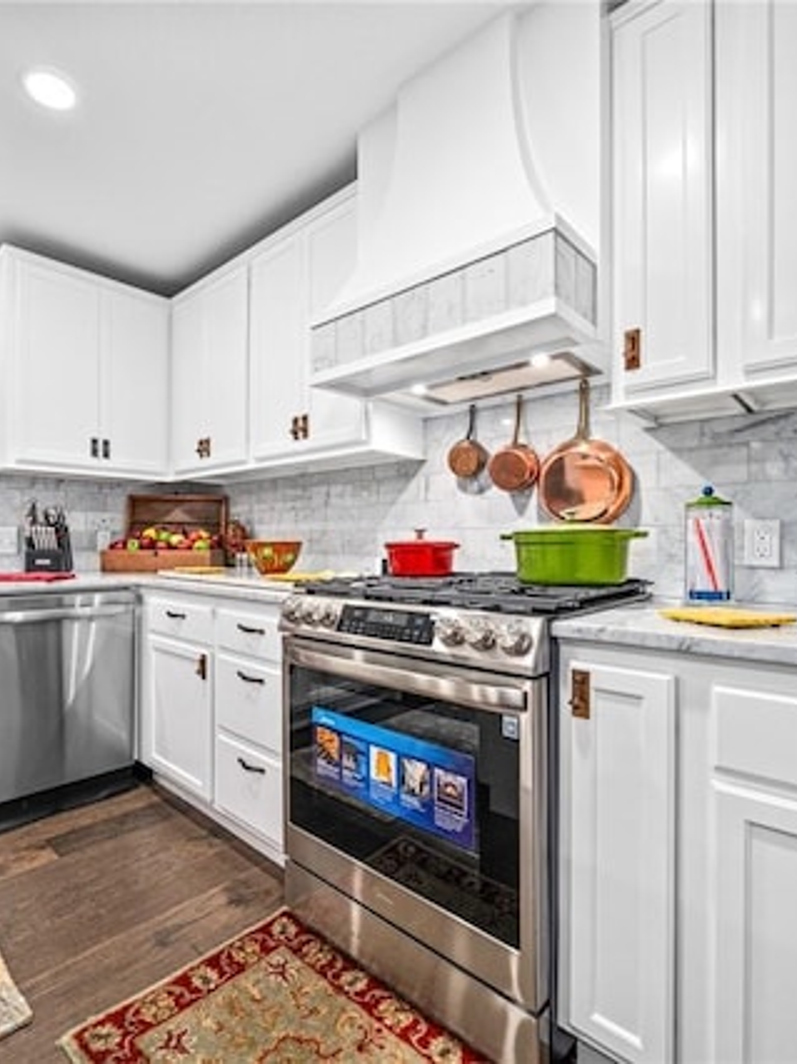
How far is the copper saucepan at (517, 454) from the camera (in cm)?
212.3
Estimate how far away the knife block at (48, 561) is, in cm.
301.6
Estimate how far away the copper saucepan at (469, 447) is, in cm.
227.1
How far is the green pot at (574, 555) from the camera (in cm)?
159.3
